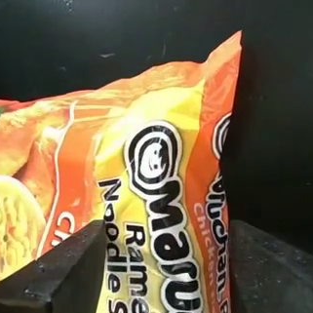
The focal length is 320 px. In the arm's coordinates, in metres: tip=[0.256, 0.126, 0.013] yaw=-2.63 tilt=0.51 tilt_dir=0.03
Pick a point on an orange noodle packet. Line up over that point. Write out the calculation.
Orange noodle packet: pixel (116, 234)
Going straight down, the gripper lands at: (168, 233)
Error right in the image ~ -0.009 m
Error up in the image ~ 0.004 m
Image right, in the arm's axes = (cos(yaw), sin(yaw)) = (cos(-2.63), sin(-2.63)) = (-0.872, -0.490)
Image up, in the arm's axes = (-sin(yaw), cos(yaw)) = (0.490, -0.872)
Move = error right * image right + error up * image up = -0.009 * (-0.872, -0.490) + 0.004 * (0.490, -0.872) = (0.010, 0.001) m
Target = tip + move = (0.256, 0.126) + (0.010, 0.001) = (0.266, 0.127) m
Length of the move = sqrt(0.010**2 + 0.001**2) = 0.010 m
Lined up before the move (within 0.02 m)? 0.010 < 0.02, so yes
